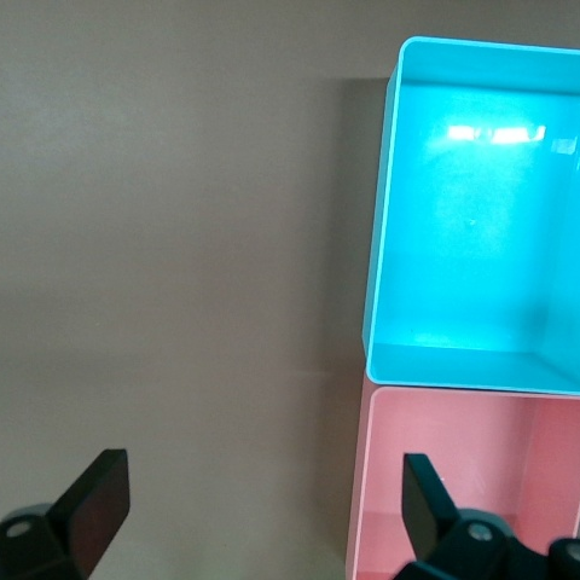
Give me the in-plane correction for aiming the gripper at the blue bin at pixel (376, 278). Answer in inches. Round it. About 3 in right and 2 in up.
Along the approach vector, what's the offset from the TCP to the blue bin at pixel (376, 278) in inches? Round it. 11 in in the pointing direction.
